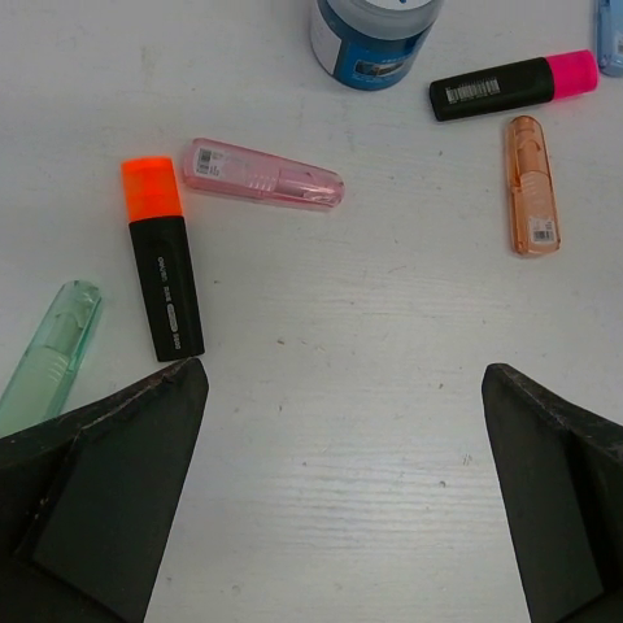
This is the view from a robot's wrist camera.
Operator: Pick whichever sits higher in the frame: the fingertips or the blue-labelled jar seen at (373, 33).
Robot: The blue-labelled jar seen at (373, 33).
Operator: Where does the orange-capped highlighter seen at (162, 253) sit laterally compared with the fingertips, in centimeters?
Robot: 9.5 centimeters to the left.
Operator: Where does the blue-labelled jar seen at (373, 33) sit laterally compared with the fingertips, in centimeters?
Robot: 1.0 centimeters to the right.
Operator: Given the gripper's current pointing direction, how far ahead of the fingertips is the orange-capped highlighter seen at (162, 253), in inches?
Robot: 4.1 inches.
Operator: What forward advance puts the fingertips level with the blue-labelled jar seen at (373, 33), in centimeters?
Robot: 17.9 centimeters.
